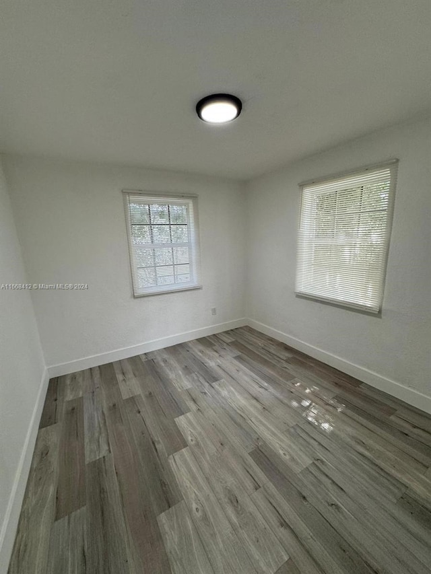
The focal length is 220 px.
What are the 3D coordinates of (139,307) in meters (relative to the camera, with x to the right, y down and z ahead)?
(-1.01, 0.27, 2.87)

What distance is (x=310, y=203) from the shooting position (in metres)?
2.51

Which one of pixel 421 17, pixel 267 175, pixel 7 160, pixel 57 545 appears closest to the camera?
pixel 421 17

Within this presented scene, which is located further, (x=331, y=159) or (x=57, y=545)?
(x=331, y=159)

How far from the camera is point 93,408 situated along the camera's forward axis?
2006 mm

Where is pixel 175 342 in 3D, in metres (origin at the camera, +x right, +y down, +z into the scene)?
(-0.59, 0.83, 3.19)

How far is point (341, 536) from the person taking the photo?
1.08 meters

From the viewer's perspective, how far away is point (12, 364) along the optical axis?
150 centimetres

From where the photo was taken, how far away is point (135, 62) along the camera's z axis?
3.49ft

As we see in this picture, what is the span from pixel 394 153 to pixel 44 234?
3.36 meters

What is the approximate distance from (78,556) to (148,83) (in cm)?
246

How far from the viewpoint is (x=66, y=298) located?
2.44 meters

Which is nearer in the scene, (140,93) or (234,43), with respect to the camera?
(234,43)

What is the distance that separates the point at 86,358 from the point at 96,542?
1852 mm

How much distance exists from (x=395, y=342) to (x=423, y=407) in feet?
1.82

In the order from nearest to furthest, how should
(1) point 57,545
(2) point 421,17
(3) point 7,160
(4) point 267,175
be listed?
(2) point 421,17
(1) point 57,545
(3) point 7,160
(4) point 267,175

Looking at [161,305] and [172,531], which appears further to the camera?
[161,305]

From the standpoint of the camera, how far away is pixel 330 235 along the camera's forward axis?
7.70ft

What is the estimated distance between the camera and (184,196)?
2893 millimetres

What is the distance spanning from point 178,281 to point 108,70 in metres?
2.27

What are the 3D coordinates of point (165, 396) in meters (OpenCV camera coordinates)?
(-0.49, 1.08, 2.11)

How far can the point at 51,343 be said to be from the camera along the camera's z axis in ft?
7.95

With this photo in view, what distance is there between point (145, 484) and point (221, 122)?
2465mm
